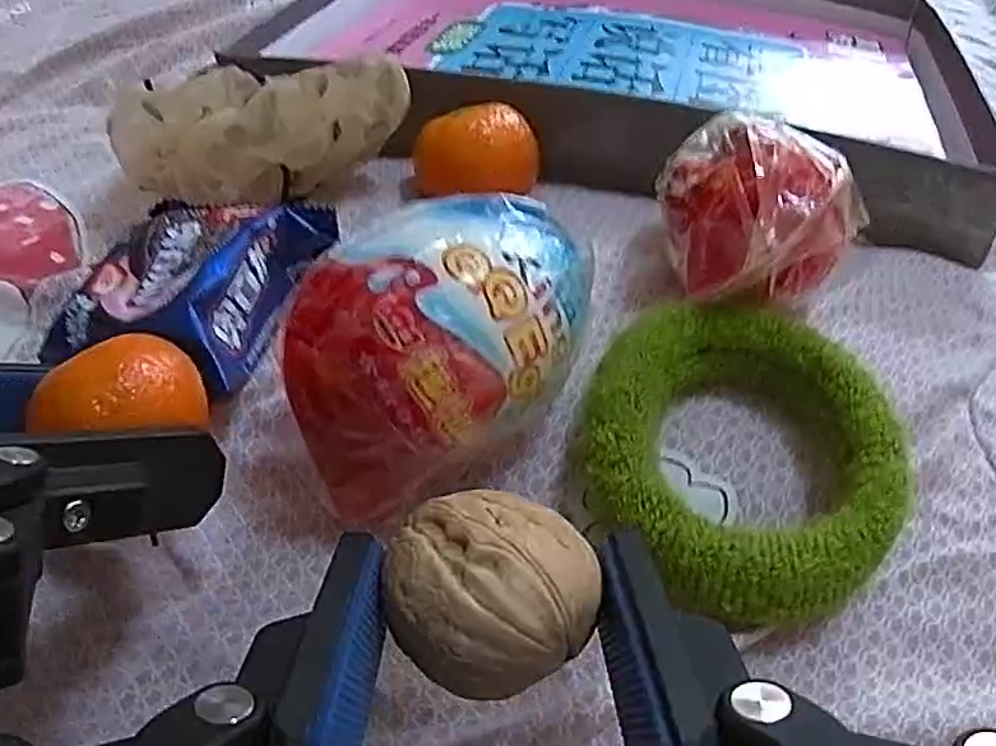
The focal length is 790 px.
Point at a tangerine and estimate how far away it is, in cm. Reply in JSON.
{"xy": [477, 148], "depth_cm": 23.7}
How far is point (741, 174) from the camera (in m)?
0.176
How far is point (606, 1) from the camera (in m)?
0.401
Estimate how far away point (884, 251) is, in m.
0.234
